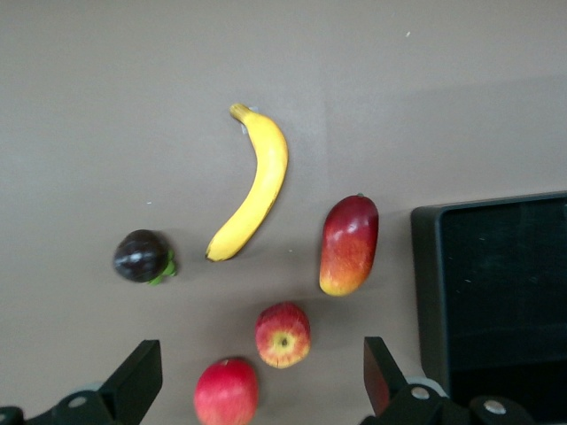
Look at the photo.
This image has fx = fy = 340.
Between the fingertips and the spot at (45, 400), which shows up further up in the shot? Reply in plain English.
In the shot, the fingertips appear further up.
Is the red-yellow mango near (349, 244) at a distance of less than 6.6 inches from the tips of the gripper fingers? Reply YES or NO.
NO.
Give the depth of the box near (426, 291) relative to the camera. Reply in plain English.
15.6 inches, roughly.
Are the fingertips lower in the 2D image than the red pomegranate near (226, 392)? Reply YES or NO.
NO.
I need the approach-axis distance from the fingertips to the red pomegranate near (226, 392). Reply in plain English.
About 8.5 inches along the axis.
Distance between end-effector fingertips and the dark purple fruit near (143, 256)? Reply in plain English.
It's 10.5 inches.
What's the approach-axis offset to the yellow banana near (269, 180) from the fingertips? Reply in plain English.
9.2 inches in the pointing direction.
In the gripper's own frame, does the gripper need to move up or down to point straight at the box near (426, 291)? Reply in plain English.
Move the gripper down.
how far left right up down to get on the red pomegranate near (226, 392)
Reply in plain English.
Approximately 2.3 inches left and 6.4 inches down.
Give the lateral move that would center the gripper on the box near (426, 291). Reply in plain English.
6.8 inches right or so.
